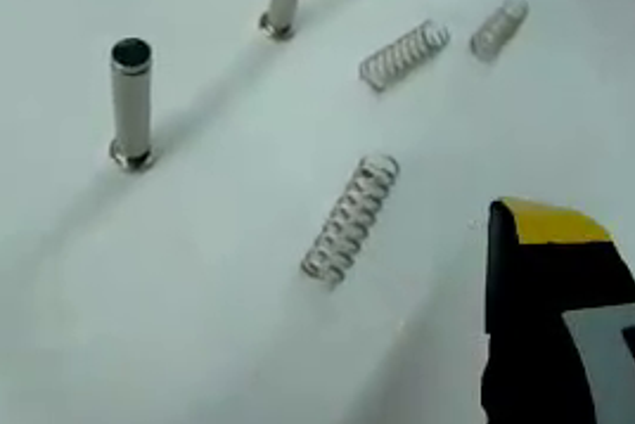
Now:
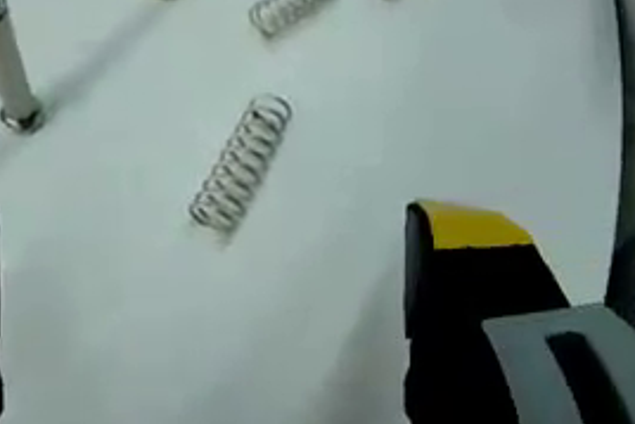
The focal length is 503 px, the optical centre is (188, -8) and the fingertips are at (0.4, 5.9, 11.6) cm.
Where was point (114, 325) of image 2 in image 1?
[227, 367]
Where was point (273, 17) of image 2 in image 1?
[382, 72]
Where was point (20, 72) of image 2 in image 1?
[146, 118]
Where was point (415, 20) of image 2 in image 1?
[508, 82]
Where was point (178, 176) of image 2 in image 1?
[290, 229]
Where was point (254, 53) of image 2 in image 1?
[362, 106]
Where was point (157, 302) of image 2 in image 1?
[266, 349]
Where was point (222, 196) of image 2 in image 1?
[333, 252]
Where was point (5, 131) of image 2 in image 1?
[115, 168]
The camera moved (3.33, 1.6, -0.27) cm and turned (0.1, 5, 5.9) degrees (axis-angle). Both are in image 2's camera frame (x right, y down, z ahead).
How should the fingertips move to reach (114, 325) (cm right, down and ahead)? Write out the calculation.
Match in image 1: (227, 367)
Lens distortion: too large to triangulate
Depth ≈ 12.4 cm
Right of the camera ≈ -2.2 cm
Down from the camera ≈ 9.9 cm
From the fingertips = (right, down, depth) − fingertips = (-2.2, 9.9, 12.4) − (0.4, 5.9, 11.6) = (-2.6, 4.0, 0.8) cm
Between the fingers? no
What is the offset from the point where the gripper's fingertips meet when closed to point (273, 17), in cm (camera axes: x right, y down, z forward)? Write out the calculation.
Match in image 1: (382, 72)
Lens distortion: too large to triangulate
Depth ≈ 21.6 cm
Right of the camera = (x − centre x) × depth ÷ focal length = (273 − 188) × 21.6 ÷ 503 = 3.7 cm
Down from the camera = (y − centre y) × depth ÷ focal length = (17 − (-8)) × 21.6 ÷ 503 = 1.1 cm
From the fingertips = (right, down, depth) − fingertips = (3.7, 1.1, 21.6) − (0.4, 5.9, 11.6) = (3.3, -4.8, 10.0) cm
Between the fingers? no
